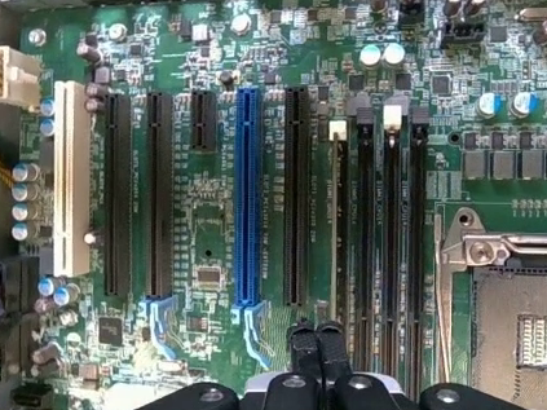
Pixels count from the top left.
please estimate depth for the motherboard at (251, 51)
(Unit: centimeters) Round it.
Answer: 22 cm.
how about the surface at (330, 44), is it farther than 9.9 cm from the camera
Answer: Yes.
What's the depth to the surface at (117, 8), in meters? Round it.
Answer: 0.23 m.
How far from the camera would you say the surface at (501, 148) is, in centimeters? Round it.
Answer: 20 cm.
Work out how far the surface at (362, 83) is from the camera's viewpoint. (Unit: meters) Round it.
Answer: 0.21 m.
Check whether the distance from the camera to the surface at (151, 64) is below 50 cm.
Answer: Yes.
